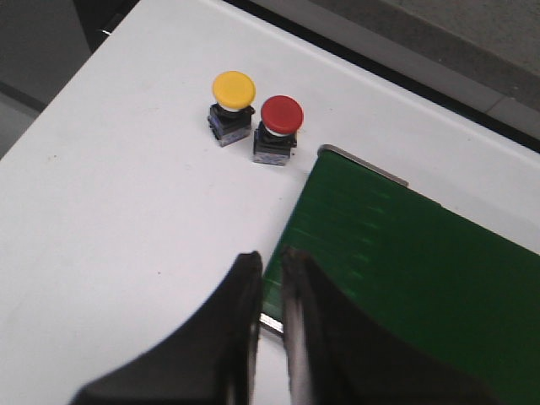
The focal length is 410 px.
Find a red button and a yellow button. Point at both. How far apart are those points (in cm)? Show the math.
Red button: pixel (282, 114), depth ≈ 36.0 cm
Yellow button: pixel (233, 89), depth ≈ 36.3 cm
Gap across the image ≈ 4.8 cm
Depth gap = 36.3 - 36.0 = 0.3 cm
Distance = √(gap across the image² + depth gap²) = √(4.8² + 0.3²) = 4.8 cm
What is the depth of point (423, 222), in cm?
34.9
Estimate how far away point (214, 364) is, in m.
0.064
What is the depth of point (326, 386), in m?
0.069
